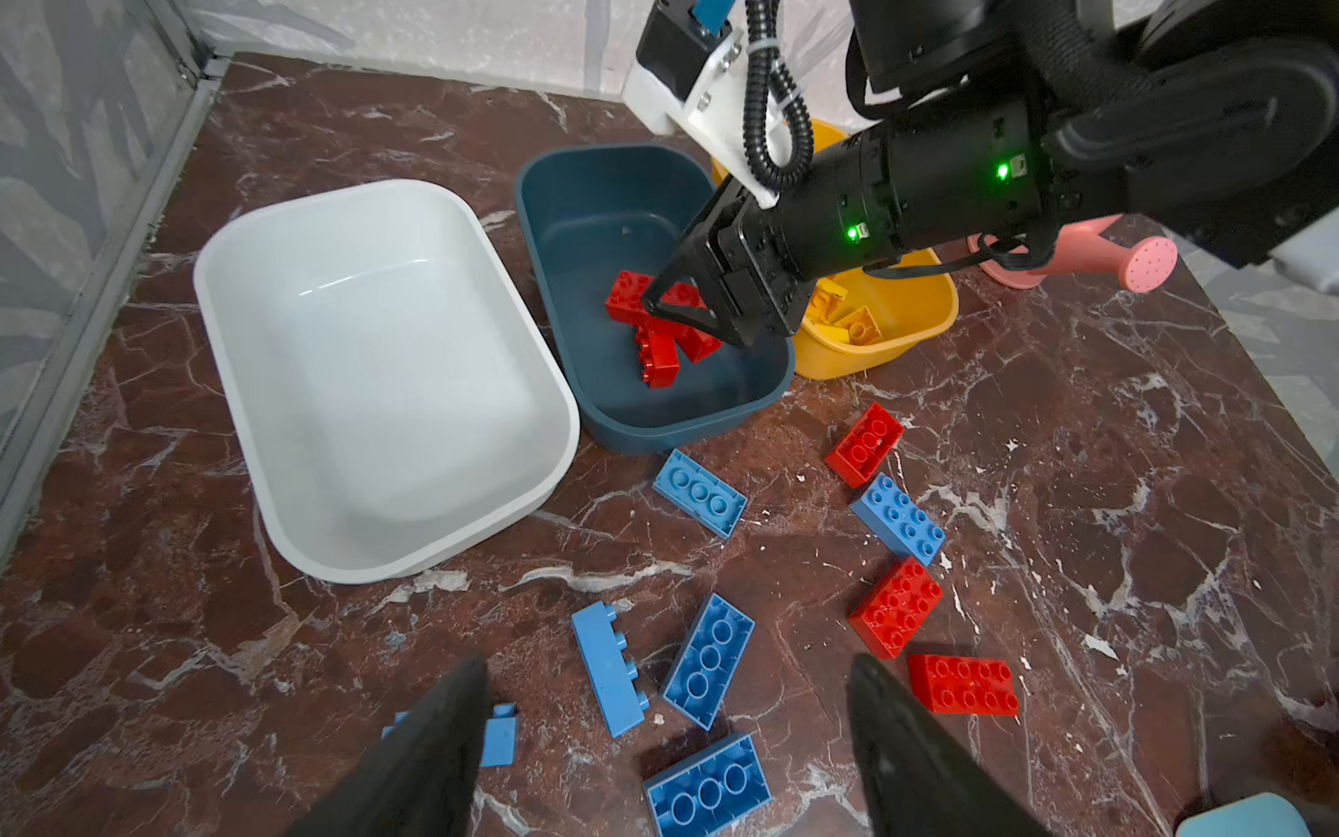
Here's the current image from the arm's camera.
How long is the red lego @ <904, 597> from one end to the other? approximately 6.6 centimetres
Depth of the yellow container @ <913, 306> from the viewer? approximately 43.2 centimetres
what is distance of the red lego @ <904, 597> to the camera approximately 32.8 centimetres
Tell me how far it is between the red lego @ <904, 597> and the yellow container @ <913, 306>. approximately 24.5 centimetres
